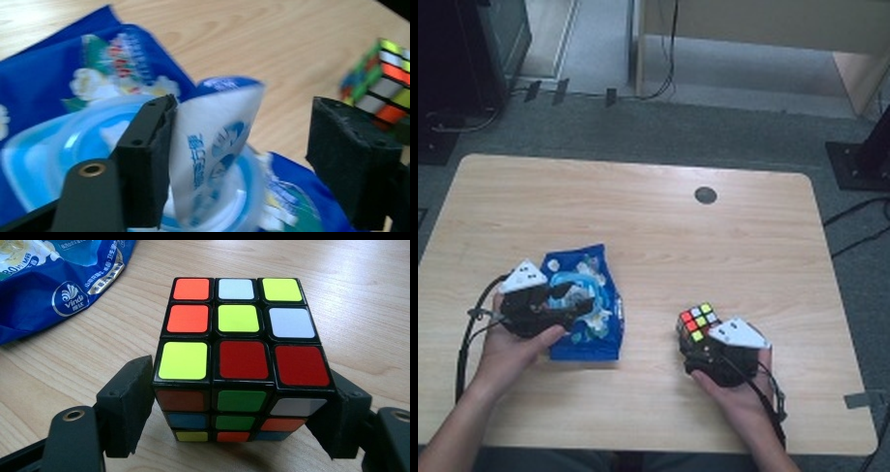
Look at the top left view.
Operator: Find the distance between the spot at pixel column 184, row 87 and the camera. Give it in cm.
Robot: Somewhere near 17.8 cm.
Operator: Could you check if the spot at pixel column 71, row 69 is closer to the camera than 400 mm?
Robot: yes
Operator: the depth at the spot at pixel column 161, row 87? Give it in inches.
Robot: Roughly 6.9 in from the viewpoint.
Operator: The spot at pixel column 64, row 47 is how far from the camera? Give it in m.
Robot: It's roughly 0.150 m from the lens.
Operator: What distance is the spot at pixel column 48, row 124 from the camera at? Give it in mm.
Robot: Estimated at 142 mm.
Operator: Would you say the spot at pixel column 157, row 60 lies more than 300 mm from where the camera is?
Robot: no
